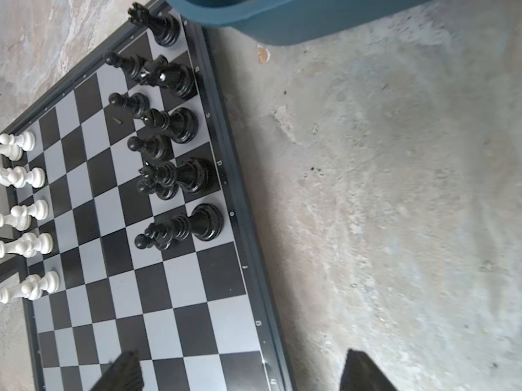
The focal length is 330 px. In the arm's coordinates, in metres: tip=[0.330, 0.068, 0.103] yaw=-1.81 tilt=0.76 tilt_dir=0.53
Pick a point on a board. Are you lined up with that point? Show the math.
Board: pixel (181, 303)
Going straight down, the gripper lands at: (334, 293)
Offset right in the picture ≈ -0.087 m
Offset up in the picture ≈ -0.013 m
Picture right, in the arm's axes = (cos(yaw), sin(yaw)) = (cos(-1.81), sin(-1.81)) = (-0.237, -0.972)
Picture up, in the arm's axes = (-sin(yaw), cos(yaw)) = (0.972, -0.237)
Move = offset right × picture right + offset up × picture up = -0.087 × (-0.237, -0.972) + (-0.013) × (0.972, -0.237) = (0.008, 0.088) m
Target = tip + move = (0.330, 0.068) + (0.008, 0.088) = (0.338, 0.156) m
Distance to move = √(0.008² + 0.088²) = 0.088 m
Lined up (within 0.02 m)? 0.088 ≥ 0.02, so no
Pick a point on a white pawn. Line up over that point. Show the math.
White pawn: pixel (25, 141)
Going straight down, the gripper lands at: (334, 293)
Offset right in the picture ≈ -0.259 m
Offset up in the picture ≈ 0.094 m
Picture right, in the arm's axes = (cos(yaw), sin(yaw)) = (cos(-1.81), sin(-1.81)) = (-0.237, -0.972)
Picture up, in the arm's axes = (-sin(yaw), cos(yaw)) = (0.972, -0.237)
Move = offset right × picture right + offset up × picture up = -0.259 × (-0.237, -0.972) + 0.094 × (0.972, -0.237) = (0.153, 0.229) m
Target = tip + move = (0.330, 0.068) + (0.153, 0.229) = (0.483, 0.297) m
Distance to move = √(0.153² + 0.229²) = 0.275 m
Lined up already (within 0.02 m)? 0.275 ≥ 0.02, so no
